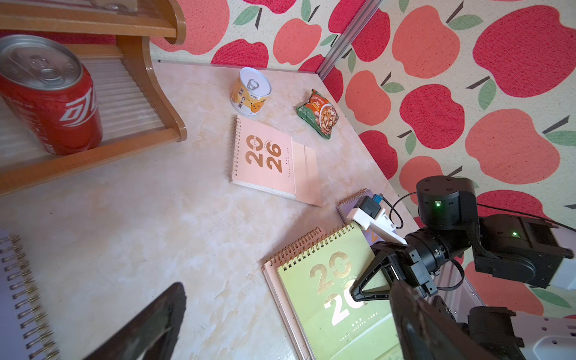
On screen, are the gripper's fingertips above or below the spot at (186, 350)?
above
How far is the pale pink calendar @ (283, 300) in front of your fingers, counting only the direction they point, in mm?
126mm
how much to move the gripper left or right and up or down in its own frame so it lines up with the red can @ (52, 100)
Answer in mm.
left by 204mm; up by 64mm
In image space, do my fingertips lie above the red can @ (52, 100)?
no
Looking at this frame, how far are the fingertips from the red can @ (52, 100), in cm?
24.8cm
